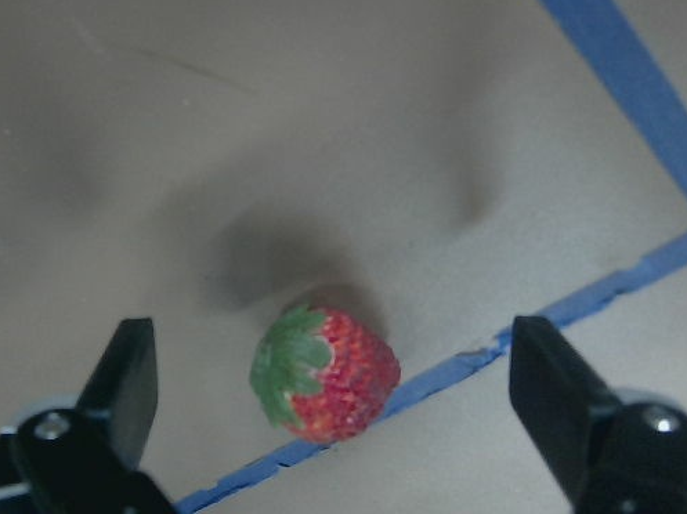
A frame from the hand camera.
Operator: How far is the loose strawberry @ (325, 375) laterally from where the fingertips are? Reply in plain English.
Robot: My estimate is 0.2cm to the left.
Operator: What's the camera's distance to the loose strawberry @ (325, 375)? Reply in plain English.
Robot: The loose strawberry @ (325, 375) sits about 14.6cm away.
